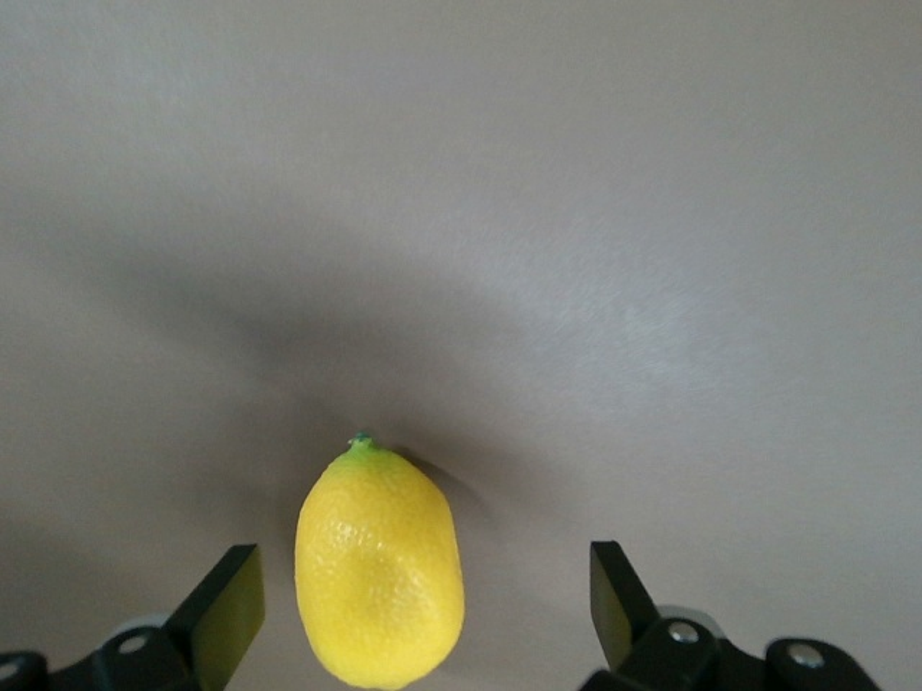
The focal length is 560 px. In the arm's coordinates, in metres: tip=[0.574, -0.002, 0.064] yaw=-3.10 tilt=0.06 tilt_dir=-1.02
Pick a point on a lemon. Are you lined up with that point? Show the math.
Lemon: at (378, 569)
Going straight down, the gripper lands at: (437, 505)
Gap right in the image ≈ -0.018 m
Gap up in the image ≈ -0.014 m
Image right, in the arm's axes = (cos(yaw), sin(yaw)) = (cos(-3.10), sin(-3.10)) = (-0.999, -0.042)
Image up, in the arm's axes = (-sin(yaw), cos(yaw)) = (0.042, -0.999)
Move = gap right × image right + gap up × image up = -0.018 × (-0.999, -0.042) + (-0.014) × (0.042, -0.999) = (0.017, 0.015) m
Target = tip + move = (0.574, -0.002) + (0.017, 0.015) = (0.591, 0.013) m
Length of the move = √(0.017² + 0.015²) = 0.023 m
Lined up (within 0.02 m)? 0.023 ≥ 0.02, so no
